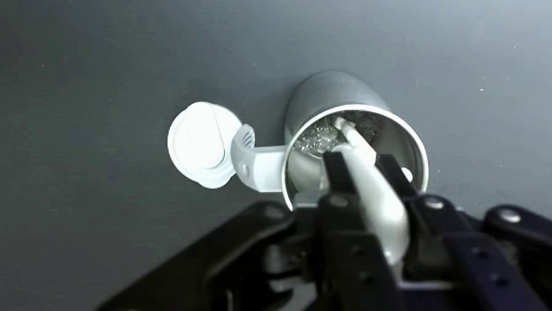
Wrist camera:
> Depth to pixel (33,176), please.
0.543 metres
> Find which of pixel (229,230) and pixel (40,295) lies farther from the camera.
pixel (40,295)
> Give me the depth of pixel (244,63).
0.490 metres
